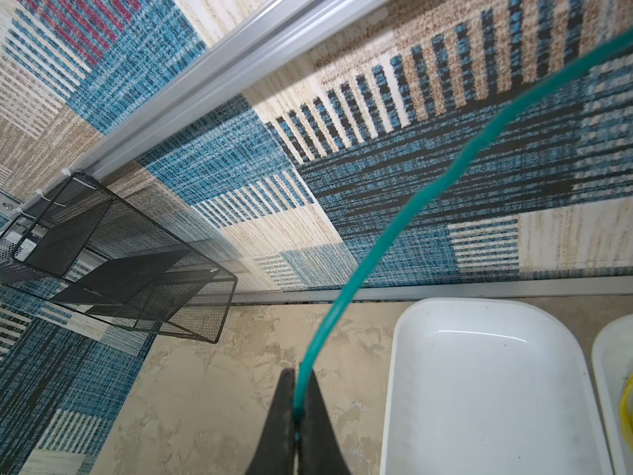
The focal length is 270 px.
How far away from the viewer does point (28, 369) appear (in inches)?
20.88

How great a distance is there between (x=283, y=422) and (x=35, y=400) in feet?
2.655

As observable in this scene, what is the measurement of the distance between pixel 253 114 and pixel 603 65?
0.904ft

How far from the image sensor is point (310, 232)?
1.370 feet

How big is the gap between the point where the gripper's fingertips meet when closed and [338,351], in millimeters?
361

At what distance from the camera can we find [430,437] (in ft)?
1.048

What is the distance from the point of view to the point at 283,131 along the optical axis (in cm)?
28.6

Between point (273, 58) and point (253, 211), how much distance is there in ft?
0.830

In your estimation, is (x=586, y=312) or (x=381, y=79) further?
(x=586, y=312)

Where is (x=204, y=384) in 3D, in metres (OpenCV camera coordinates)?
(-0.226, 0.277, 0.524)

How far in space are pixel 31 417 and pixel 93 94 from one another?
66.8 centimetres

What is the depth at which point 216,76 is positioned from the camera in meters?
0.192

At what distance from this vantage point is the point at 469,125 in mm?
248

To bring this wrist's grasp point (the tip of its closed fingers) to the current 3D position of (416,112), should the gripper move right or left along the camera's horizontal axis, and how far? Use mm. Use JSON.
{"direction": "right", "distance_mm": 98}

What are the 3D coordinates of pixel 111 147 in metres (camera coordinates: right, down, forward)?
(-0.223, -0.092, 0.271)

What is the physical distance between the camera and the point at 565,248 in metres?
0.335

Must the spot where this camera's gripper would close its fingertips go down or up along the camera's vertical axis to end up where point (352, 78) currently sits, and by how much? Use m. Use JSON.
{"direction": "up", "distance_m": 0.178}

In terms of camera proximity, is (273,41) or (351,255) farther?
(351,255)

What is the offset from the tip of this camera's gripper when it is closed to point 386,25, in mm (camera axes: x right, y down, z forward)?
(59, -196, 105)

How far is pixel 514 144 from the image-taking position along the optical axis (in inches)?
10.04

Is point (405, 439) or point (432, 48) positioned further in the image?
point (405, 439)

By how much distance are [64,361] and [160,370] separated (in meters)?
0.217

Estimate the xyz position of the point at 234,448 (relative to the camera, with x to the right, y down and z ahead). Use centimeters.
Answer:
(-13.3, 31.7, 42.3)

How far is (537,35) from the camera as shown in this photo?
192 millimetres

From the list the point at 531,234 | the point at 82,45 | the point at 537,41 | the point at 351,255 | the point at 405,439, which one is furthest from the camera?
the point at 351,255

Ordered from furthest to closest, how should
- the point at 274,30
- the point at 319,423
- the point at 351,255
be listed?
the point at 351,255
the point at 274,30
the point at 319,423

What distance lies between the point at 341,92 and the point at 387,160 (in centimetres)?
8.6
